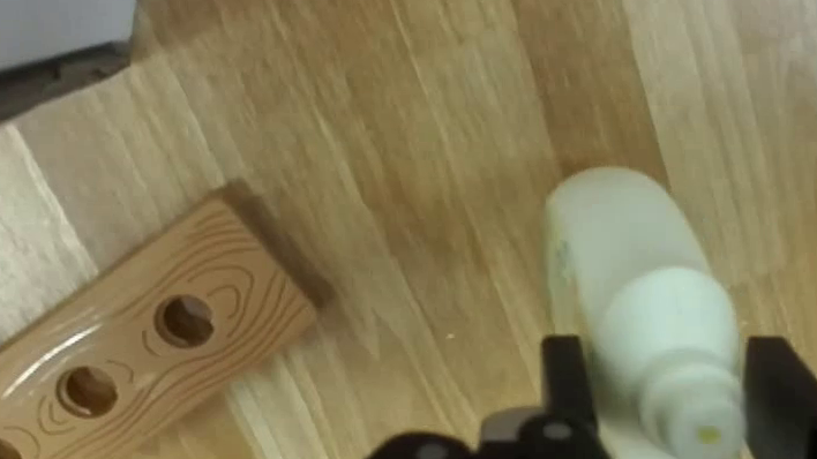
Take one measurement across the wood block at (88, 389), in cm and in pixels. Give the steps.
True span ≈ 3.9 cm
Endpoints: (39, 320), (131, 450)
Apparent span = √((131 - 39)² + (450 - 320)²) = 159 px
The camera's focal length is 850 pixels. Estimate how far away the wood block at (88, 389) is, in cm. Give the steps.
Distance = focal length × true span / apparent span = 850 × 3.9 / 159 = 20.8 cm
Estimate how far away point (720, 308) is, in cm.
15.9
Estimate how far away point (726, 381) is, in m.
0.147
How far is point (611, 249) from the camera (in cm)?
17.3
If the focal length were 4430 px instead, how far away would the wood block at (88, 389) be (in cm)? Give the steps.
Distance = focal length × true span / apparent span = 4430 × 3.9 / 159 = 108.7 cm
